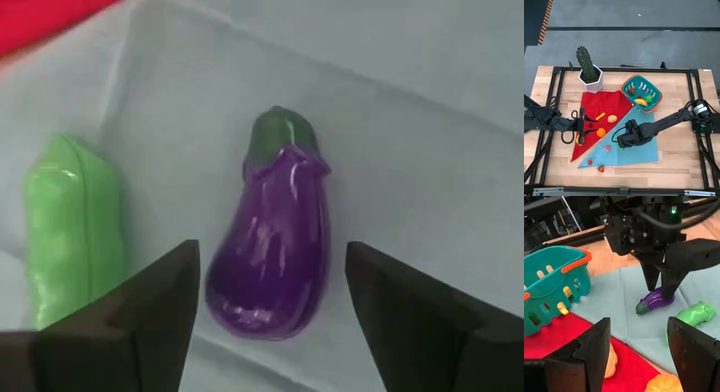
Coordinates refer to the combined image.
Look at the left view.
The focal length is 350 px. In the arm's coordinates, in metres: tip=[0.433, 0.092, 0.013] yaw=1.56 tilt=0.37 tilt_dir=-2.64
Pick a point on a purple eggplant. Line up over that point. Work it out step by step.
Purple eggplant: pixel (270, 245)
Where the gripper would land: (281, 254)
Error right in the image ≈ -0.002 m
Error up in the image ≈ 0.004 m
Image right, in the arm's axes = (cos(yaw), sin(yaw)) = (cos(1.56), sin(1.56)) = (0.011, 1.000)
Image up, in the arm's axes = (-sin(yaw), cos(yaw)) = (-1.000, 0.011)
Move = error right * image right + error up * image up = -0.002 * (0.011, 1.000) + 0.004 * (-1.000, 0.011) = (-0.004, -0.002) m
Goal = tip + move = (0.433, 0.092) + (-0.004, -0.002) = (0.429, 0.090) m
Length of the move = sqrt((-0.004)^2 + (-0.002)^2) = 0.004 m
Lined up already (within 0.02 m)? 0.004 < 0.02, so yes
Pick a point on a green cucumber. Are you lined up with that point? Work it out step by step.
Green cucumber: pixel (73, 222)
Where the gripper would land: (281, 254)
Error right in the image ≈ -0.067 m
Error up in the image ≈ 0.008 m
Image right, in the arm's axes = (cos(yaw), sin(yaw)) = (cos(1.56), sin(1.56)) = (0.011, 1.000)
Image up, in the arm's axes = (-sin(yaw), cos(yaw)) = (-1.000, 0.011)
Move = error right * image right + error up * image up = -0.067 * (0.011, 1.000) + 0.008 * (-1.000, 0.011) = (-0.009, -0.067) m
Goal = tip + move = (0.433, 0.092) + (-0.009, -0.067) = (0.424, 0.025) m
Length of the move = sqrt((-0.009)^2 + (-0.067)^2) = 0.068 m
Lined up (within 0.02 m)? 0.068 >= 0.02, so no
